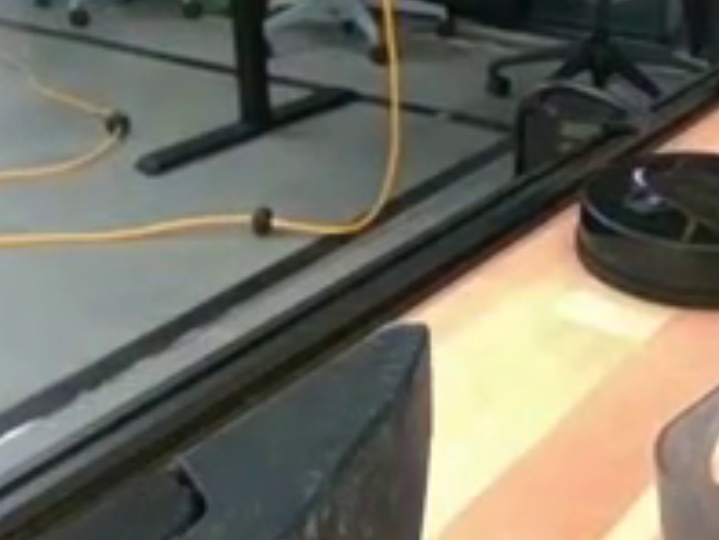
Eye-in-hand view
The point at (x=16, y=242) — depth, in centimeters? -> 268.0 cm
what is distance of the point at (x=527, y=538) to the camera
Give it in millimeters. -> 391 mm
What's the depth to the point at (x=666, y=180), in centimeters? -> 57.8 cm
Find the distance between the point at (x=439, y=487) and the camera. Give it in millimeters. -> 419 mm
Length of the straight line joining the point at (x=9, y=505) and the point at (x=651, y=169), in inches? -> 13.4 in
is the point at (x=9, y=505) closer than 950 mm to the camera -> Yes
